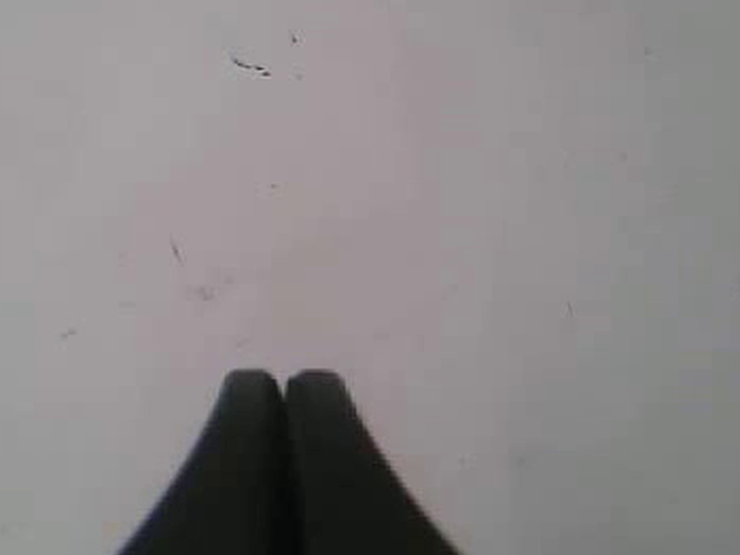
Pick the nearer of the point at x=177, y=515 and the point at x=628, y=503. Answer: point at x=177, y=515
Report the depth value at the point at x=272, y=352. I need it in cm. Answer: 24.7
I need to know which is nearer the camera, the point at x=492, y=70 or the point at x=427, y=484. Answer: point at x=427, y=484
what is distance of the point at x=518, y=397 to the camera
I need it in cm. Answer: 23.7
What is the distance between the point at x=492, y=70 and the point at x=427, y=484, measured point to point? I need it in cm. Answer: 12.5
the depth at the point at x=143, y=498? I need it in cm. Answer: 22.8
